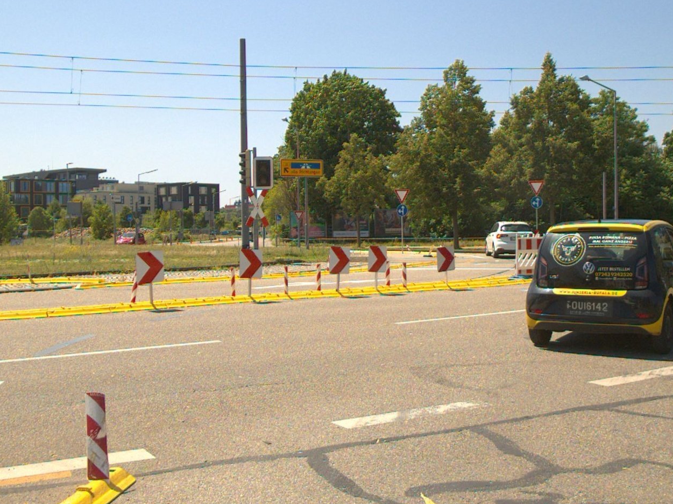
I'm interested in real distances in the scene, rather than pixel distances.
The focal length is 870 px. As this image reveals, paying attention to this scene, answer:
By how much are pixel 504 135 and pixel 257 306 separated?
4631 cm

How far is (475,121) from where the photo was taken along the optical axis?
6369cm

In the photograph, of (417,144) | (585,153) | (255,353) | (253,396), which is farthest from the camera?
(417,144)

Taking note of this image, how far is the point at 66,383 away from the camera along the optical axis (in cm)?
820

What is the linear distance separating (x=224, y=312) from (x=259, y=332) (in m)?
2.49

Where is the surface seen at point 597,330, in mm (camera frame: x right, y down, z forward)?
(2805, 805, 9338)

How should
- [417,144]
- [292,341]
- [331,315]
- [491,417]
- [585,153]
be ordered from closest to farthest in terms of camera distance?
[491,417] → [292,341] → [331,315] → [585,153] → [417,144]

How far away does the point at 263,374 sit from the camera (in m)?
8.73

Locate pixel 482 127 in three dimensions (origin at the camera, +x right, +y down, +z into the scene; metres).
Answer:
(10.52, -8.55, 62.13)

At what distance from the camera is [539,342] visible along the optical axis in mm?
9939

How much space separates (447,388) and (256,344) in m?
3.32

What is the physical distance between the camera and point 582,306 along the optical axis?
9.33 meters

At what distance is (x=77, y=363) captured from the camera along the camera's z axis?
9.33 metres

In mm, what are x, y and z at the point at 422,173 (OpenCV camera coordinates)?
(6218, -5468, 62992)

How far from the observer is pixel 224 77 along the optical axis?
110 feet

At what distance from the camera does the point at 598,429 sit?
6.47 metres

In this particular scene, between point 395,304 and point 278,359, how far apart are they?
19.2 feet

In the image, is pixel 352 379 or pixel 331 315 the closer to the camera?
pixel 352 379

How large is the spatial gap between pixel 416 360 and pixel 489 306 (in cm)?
592

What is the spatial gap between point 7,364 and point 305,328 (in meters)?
4.11

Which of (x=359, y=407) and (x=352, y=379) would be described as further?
(x=352, y=379)

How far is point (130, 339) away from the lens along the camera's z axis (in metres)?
11.1

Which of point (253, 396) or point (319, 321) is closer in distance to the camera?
point (253, 396)
